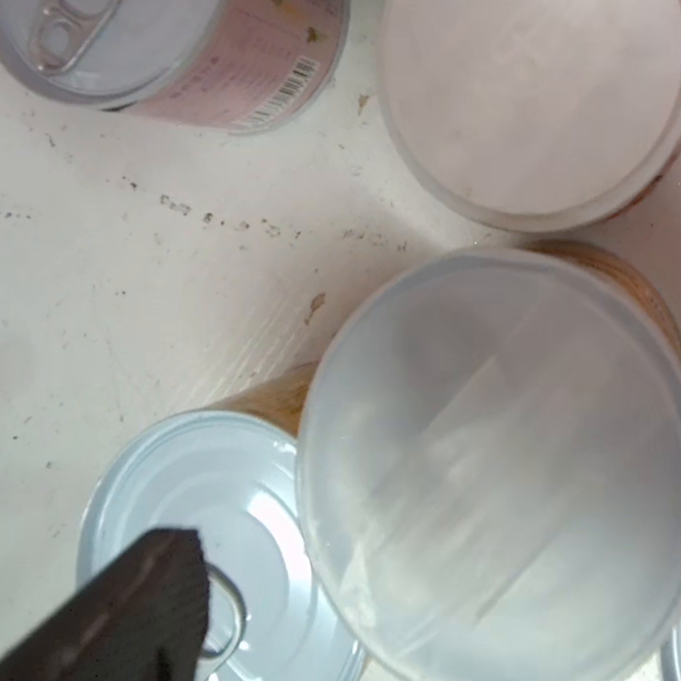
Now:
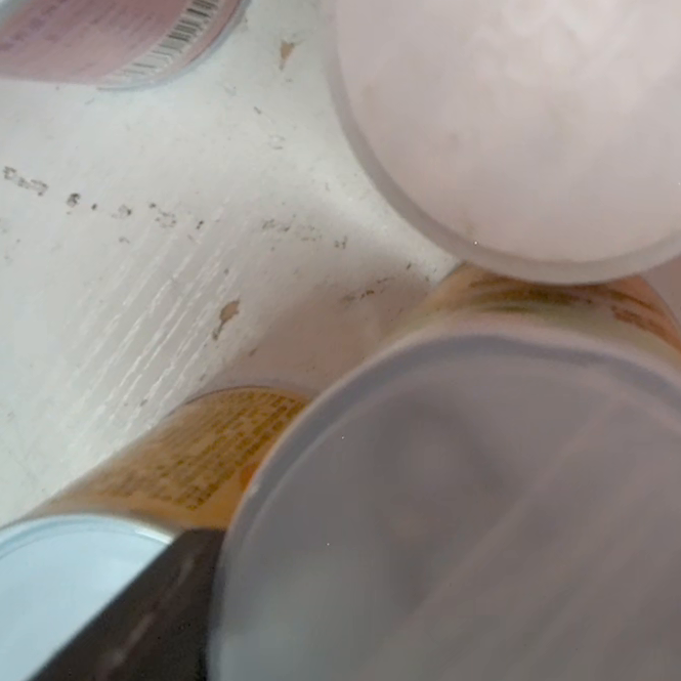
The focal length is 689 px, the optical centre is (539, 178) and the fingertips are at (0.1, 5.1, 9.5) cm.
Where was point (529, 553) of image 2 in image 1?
[497, 385]
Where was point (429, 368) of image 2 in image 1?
[437, 279]
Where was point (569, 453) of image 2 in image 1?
[525, 323]
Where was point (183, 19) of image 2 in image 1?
[290, 78]
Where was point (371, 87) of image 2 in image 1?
[404, 101]
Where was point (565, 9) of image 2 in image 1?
[528, 47]
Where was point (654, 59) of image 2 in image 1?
[587, 76]
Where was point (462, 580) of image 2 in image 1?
[455, 402]
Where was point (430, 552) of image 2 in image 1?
[438, 390]
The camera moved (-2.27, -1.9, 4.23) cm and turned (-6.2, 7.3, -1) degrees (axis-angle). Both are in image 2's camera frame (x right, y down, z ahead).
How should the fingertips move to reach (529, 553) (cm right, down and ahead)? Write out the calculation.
Match in image 1: (497, 385)
Lens distortion: small
Corrected for the turn = (497, 385) rotated by (6.2, -7.3, 1) degrees = (407, 307)
Disparity in y = 307 − 553 = -246 px
Pixels from centre = 307 − 178 = 129 px
Depth = (focal length × move down − pixels from centre × move ahead) / disparity = (689 × (-1.9) − 129 × 4.23) / (-246) = (-1309.1 − 545.67) / (-246) = -1854.77 / (-246) = 7.5 cm
Right of the camera ≈ -0.1 cm
Down from the camera ≈ 3.8 cm
From the fingertips = (right, down, depth) − fingertips = (-0.1, 3.8, 7.5) − (0.1, 5.1, 9.5) = (-0.2, -1.3, -2.0) cm
Between the fingers? no
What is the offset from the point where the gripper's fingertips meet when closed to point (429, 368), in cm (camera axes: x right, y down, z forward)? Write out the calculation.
Match in image 1: (437, 279)
Lens distortion: small
Corrected for the turn = (437, 279) rotated by (6.2, -7.3, 1) degrees = (345, 203)
Disparity in y = 203 − 368 = -165 px
Pixels from centre = 203 − 178 = 25 px
Depth = (focal length × move down − pixels from centre × move ahead) / disparity = (689 × (-1.9) − 25 × 4.23) / (-165) = (-1309.1 − 105.75) / (-165) = -1414.85 / (-165) = 8.6 cm
Right of the camera ≈ -1.4 cm
Down from the camera ≈ 2.2 cm
From the fingertips = (right, down, depth) − fingertips = (-1.4, 2.2, 8.6) − (0.1, 5.1, 9.5) = (-1.5, -2.9, -0.9) cm
Between the fingers? no
